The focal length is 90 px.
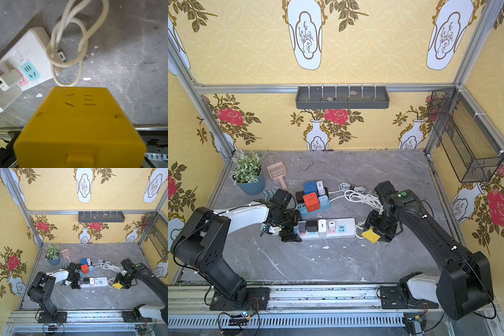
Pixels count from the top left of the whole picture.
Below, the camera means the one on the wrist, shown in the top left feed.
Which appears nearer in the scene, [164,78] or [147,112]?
[164,78]

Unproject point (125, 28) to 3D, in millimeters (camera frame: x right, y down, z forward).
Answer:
(57, -71, 136)

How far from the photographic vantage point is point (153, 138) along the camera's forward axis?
21.8cm

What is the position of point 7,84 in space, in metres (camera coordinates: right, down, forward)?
(-0.143, 0.001, 0.164)

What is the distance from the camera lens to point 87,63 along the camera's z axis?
0.175 m

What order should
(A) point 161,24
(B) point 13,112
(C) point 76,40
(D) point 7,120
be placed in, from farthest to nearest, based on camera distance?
(D) point 7,120 → (B) point 13,112 → (C) point 76,40 → (A) point 161,24

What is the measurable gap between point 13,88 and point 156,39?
0.272 m

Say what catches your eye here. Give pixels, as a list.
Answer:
- yellow cube [80, 123]

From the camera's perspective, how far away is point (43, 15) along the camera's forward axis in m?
0.149

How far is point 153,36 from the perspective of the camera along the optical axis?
0.440 ft

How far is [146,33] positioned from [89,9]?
0.271 ft

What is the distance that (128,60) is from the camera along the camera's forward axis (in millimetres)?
157

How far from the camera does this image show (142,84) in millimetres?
173

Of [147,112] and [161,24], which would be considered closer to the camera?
[161,24]

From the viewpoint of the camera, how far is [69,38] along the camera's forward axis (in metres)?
0.159

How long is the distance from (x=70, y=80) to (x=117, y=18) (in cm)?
13.0

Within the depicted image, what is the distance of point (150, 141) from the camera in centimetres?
22.2
